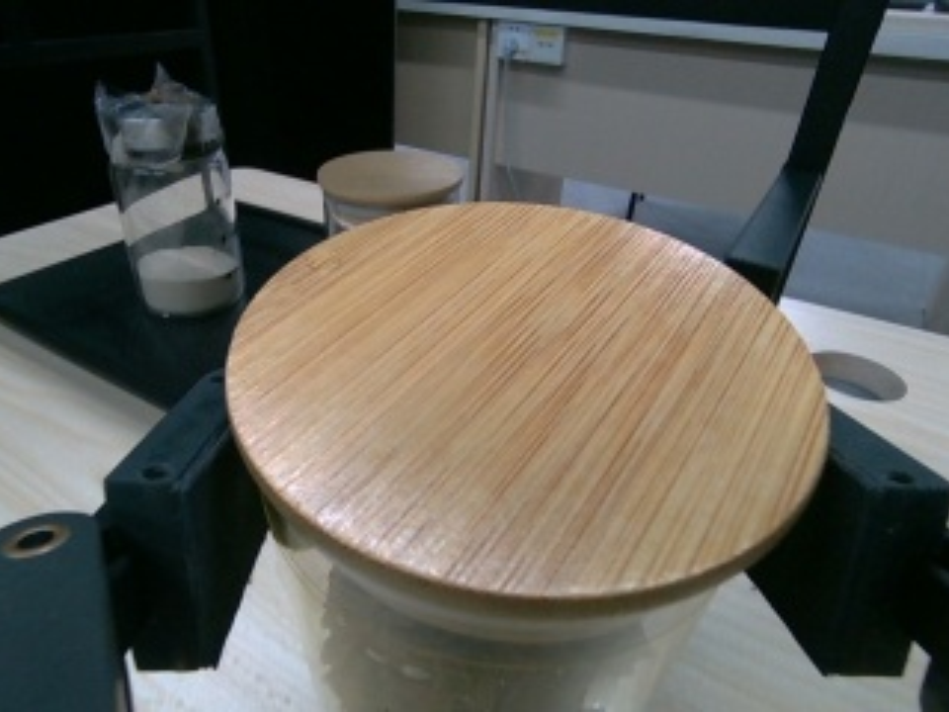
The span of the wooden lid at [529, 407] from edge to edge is 5 cm.
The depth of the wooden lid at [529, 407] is 6 cm.
